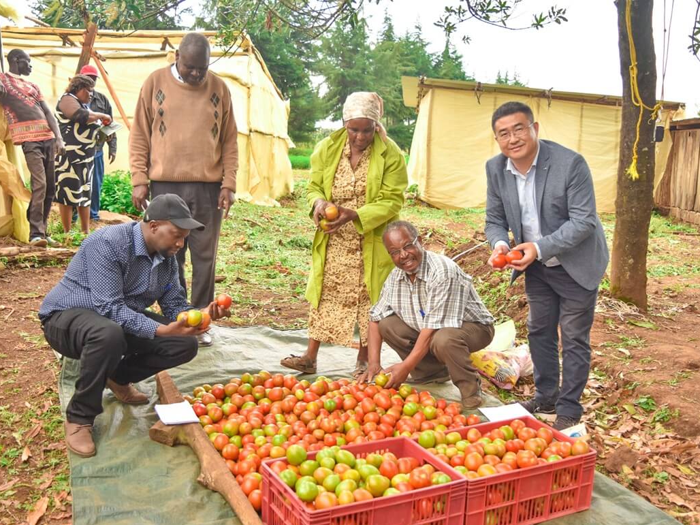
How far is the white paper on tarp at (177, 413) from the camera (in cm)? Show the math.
Opposite edges: (154, 407), (199, 420)
Physical size ≈ 27.9 cm
Apparent size = sqrt((199 - 154)^2 + (420 - 407)^2) = 47 px
Focal length ≈ 660 px
Depth = focal length * physical size / apparent size = 660 * 27.9 / 47 = 391.8 cm
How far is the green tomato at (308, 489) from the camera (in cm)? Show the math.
Opposite edges: (295, 491), (319, 491)
Physical size ≈ 10.0 cm
Apparent size = 319 - 295 = 24 px
Depth = focal length * physical size / apparent size = 660 * 10.0 / 24 = 275.0 cm
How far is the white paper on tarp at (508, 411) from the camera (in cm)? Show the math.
Opposite edges: (478, 409), (531, 415)
Physical size ≈ 31.8 cm
Apparent size = sqrt((531 - 478)^2 + (415 - 409)^2) = 53 px
Depth = focal length * physical size / apparent size = 660 * 31.8 / 53 = 396.0 cm
